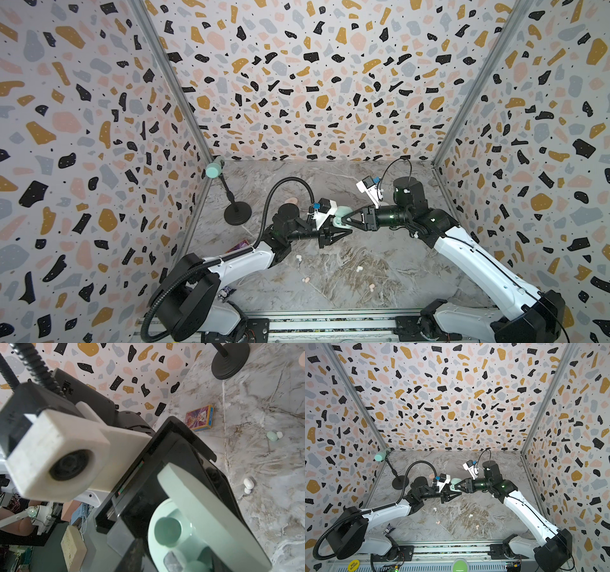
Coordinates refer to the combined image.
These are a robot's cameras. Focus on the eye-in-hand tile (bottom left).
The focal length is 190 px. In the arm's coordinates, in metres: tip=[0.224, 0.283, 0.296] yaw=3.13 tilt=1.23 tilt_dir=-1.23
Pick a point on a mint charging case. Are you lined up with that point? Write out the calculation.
Mint charging case: pixel (210, 524)
Going straight down, the gripper lands at: (191, 551)
Offset right in the image ≈ 0.032 m
Offset up in the image ≈ 0.003 m
Image right, in the arm's axes = (cos(yaw), sin(yaw)) = (cos(3.13), sin(3.13)) = (-1.000, 0.012)
Image up, in the arm's axes = (-sin(yaw), cos(yaw)) = (-0.012, -1.000)
Move = offset right × image right + offset up × image up = 0.032 × (-1.000, 0.012) + 0.003 × (-0.012, -1.000) = (-0.032, -0.003) m
Goal = tip + move = (0.224, 0.283) + (-0.032, -0.003) = (0.192, 0.280) m
Distance to move = √((-0.032)² + (-0.003)²) = 0.032 m
Lined up (within 0.02 m)? 0.032 ≥ 0.02, so no
